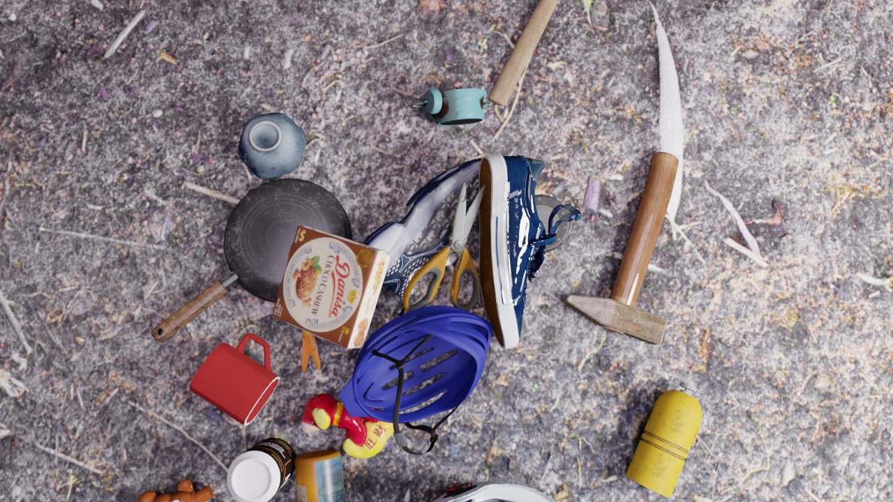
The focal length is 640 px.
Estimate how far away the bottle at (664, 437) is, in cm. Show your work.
Edge pixels: (687, 393), (646, 488)
Actual size across the view: about 15.6 cm
Size in the image = sqrt((687 - 646)^2 + (488 - 393)^2) = 103 px
Depth = focal length * actual size / size in the image = 640 * 15.6 / 103 = 96.9 cm
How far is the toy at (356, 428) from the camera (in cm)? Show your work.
Edge pixels: (304, 408), (384, 446)
Actual size across the view: about 13.3 cm
Size in the image = sqrt((384 - 304)^2 + (446 - 408)^2) = 89 px
Depth = focal length * actual size / size in the image = 640 * 13.3 / 89 = 95.6 cm
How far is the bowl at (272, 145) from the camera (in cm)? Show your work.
Edge pixels: (238, 145), (306, 145)
Actual size across the view: about 10.7 cm
Size in the image = 306 - 238 = 68 px
Depth = focal length * actual size / size in the image = 640 * 10.7 / 68 = 100.7 cm
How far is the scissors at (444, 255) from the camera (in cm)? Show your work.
Edge pixels: (466, 182), (460, 308)
Actual size across the view: about 18.5 cm
Size in the image = sqrt((466 - 460)^2 + (308 - 182)^2) = 126 px
Depth = focal length * actual size / size in the image = 640 * 18.5 / 126 = 94.0 cm
